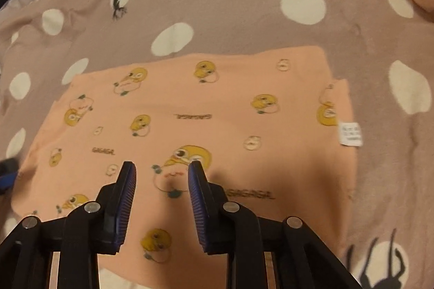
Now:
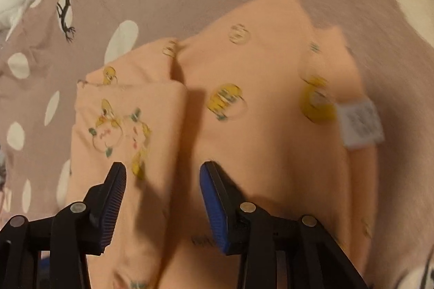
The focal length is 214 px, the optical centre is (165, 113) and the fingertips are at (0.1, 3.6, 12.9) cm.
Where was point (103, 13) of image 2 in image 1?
[161, 8]
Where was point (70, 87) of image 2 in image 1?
[99, 59]
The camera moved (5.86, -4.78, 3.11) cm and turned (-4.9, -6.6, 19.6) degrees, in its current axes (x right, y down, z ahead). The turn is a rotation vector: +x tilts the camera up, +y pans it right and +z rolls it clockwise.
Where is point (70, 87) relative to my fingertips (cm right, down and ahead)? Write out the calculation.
In image 1: (99, 59)
Lens distortion: too large to triangulate
Depth by eye ~ 32.8 cm
Right of the camera ~ -15.8 cm
Down from the camera ~ -4.4 cm
From the fingertips = (right, down, depth) - fingertips = (-15.8, -4.4, 32.8) - (0.1, 3.6, 12.9) = (-15.9, -8.0, 19.9) cm
If I closed now, would that point be between the fingertips? no
